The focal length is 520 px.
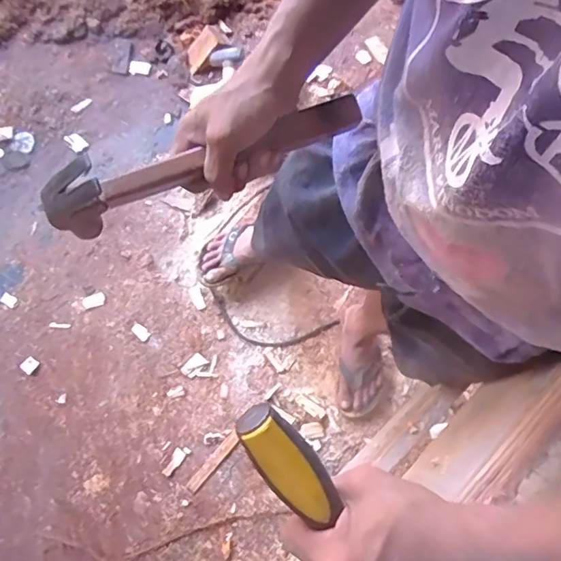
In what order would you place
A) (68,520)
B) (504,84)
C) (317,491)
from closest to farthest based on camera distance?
(504,84) < (317,491) < (68,520)

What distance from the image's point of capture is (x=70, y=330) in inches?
50.07

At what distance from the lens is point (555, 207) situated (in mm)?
262

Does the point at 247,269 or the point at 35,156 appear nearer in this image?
the point at 247,269

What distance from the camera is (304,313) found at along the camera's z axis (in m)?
1.300

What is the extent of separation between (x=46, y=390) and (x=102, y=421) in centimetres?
15.8

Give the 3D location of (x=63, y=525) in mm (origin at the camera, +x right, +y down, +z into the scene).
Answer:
(-482, 544, 1163)

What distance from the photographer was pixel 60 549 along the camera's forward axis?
3.761 feet

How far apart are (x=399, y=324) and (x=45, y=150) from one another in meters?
1.238

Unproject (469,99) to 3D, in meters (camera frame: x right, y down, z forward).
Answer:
(0.106, -0.101, 0.293)

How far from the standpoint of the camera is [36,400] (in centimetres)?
124.1

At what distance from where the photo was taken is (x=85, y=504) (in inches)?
46.27

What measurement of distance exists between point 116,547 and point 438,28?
4.001 feet

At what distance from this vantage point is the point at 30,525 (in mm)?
1166

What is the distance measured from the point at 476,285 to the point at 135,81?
4.467 ft

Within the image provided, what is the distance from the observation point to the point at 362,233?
20.97 inches

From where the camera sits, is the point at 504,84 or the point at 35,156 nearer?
the point at 504,84

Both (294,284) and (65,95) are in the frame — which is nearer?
(294,284)

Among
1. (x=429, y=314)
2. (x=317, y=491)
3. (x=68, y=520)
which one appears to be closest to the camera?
(x=317, y=491)

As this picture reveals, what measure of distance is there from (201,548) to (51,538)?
33.0 cm

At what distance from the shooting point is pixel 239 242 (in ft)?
4.019

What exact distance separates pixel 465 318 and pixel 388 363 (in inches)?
30.54

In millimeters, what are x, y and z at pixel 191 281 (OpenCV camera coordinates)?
(-224, 3, 1319)
